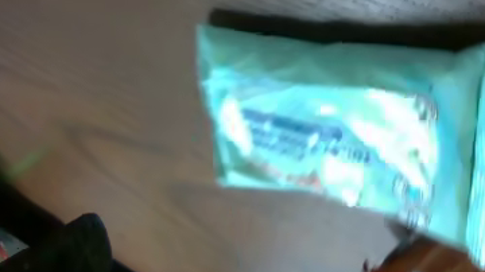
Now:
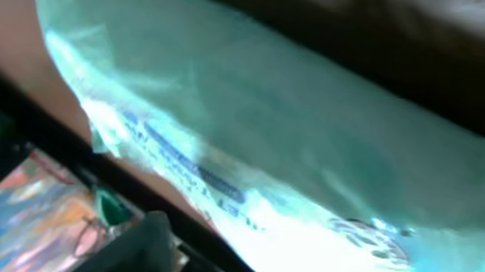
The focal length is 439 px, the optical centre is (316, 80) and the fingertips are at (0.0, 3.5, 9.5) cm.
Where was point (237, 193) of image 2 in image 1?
[337, 130]
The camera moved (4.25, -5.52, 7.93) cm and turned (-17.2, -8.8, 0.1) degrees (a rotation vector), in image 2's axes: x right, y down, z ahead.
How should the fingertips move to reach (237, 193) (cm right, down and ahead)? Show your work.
Same point in image 1: (337, 130)
Lens distortion: small
With the camera's turn undone = (337, 130) rotated by (17.2, 8.8, -0.1) degrees = (407, -4)
Parallax in y = -4 - 193 = -197 px
Pixels from centre = -4 - 80 = -84 px
Depth = (focal length * move down - pixels from centre * move ahead) / parallax = (439 * (-5.52) - (-84) * 7.93) / (-197) = (-2423.28 - (-666.12)) / (-197) = -1757.16 / (-197) = 8.9 cm
Right of the camera = (x - centre x) * depth / focal length = (237 - 316) * 8.9 / 439 = -1.6 cm
Down from the camera = (y - centre y) * depth / focal length = (193 - 80) * 8.9 / 439 = 2.3 cm
Offset = (right, down, depth) - fingertips = (-1.6, 2.3, 8.9) - (0.0, 3.5, 9.5) = (-1.6, -1.2, -0.6) cm
If I closed now, would that point be between the fingertips? maybe
